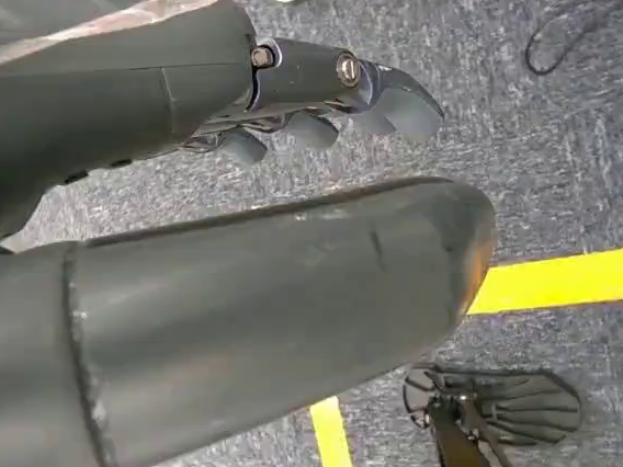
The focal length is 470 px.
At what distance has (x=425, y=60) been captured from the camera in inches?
23.41

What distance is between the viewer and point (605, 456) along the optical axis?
21.54 inches

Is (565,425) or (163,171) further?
(163,171)

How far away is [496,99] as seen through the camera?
1.826 ft

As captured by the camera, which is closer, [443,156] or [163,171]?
[443,156]

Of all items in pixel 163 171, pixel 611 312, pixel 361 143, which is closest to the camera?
pixel 611 312

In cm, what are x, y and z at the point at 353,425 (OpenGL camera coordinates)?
(6.7, -30.3, -73.1)

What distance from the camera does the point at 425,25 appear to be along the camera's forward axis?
23.17 inches

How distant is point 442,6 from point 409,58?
71 millimetres

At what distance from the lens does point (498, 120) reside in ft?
1.833

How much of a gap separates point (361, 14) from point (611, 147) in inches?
13.83

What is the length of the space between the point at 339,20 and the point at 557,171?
35.0 cm

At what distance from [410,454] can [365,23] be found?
615 millimetres

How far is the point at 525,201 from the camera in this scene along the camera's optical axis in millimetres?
556

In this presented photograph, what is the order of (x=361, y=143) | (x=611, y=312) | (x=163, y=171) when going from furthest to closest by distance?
(x=163, y=171) > (x=361, y=143) > (x=611, y=312)

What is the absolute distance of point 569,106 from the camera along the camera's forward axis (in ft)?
1.700

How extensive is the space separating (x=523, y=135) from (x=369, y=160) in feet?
0.661

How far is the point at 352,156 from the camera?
66.8 cm

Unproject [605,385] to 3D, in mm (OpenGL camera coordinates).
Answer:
(347, -179, -538)

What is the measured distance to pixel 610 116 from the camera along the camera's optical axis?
1.641 ft

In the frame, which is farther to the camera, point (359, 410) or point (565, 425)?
point (359, 410)

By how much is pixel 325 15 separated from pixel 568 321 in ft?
1.680

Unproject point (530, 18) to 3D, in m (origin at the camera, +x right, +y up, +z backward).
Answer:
(0.248, 0.245, -0.526)
